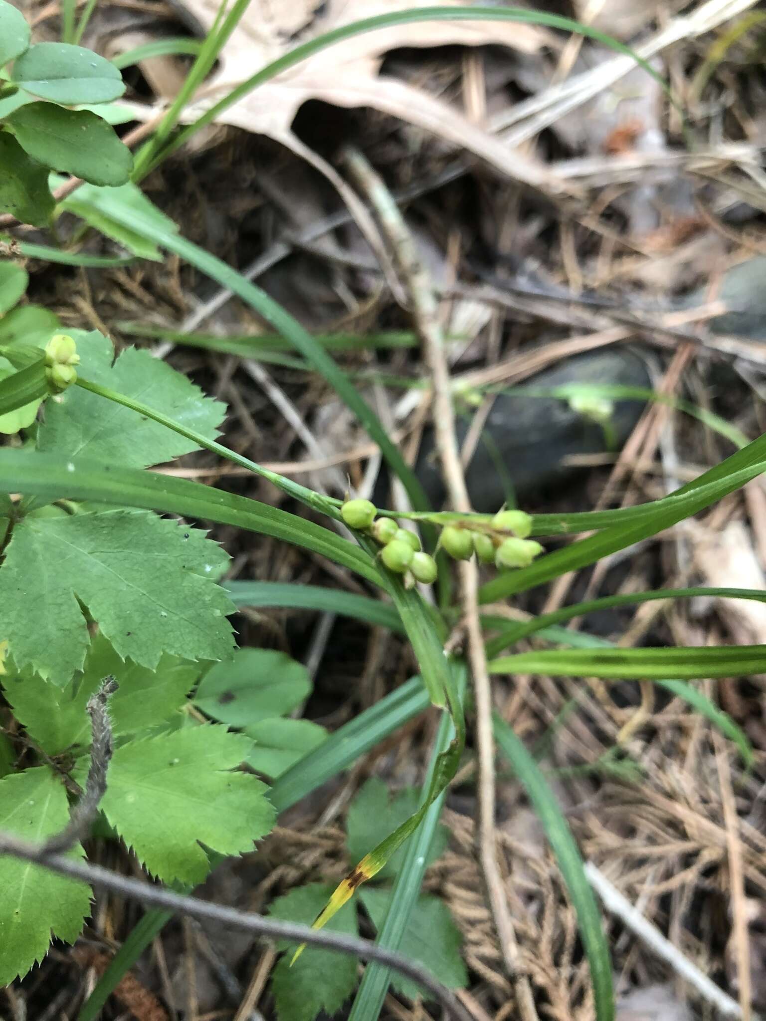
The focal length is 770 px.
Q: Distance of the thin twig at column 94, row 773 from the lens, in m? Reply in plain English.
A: The z-distance from the camera to the thin twig at column 94, row 773 is 0.121 meters.
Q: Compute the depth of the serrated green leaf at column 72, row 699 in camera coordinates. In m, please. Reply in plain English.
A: The z-distance from the camera to the serrated green leaf at column 72, row 699 is 0.151 meters.
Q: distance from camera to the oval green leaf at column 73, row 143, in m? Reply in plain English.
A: The range from the camera to the oval green leaf at column 73, row 143 is 0.144 meters.
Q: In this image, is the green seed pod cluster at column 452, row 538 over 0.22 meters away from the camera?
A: No
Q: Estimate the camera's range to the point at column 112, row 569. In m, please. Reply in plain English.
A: Along the camera's viewing axis, the point at column 112, row 569 is 0.135 meters out.
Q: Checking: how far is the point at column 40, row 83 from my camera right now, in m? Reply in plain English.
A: Relative to the camera, the point at column 40, row 83 sits at a depth of 0.141 meters.
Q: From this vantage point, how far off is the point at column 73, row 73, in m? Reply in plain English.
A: Measured from the camera, the point at column 73, row 73 is 0.143 meters away.
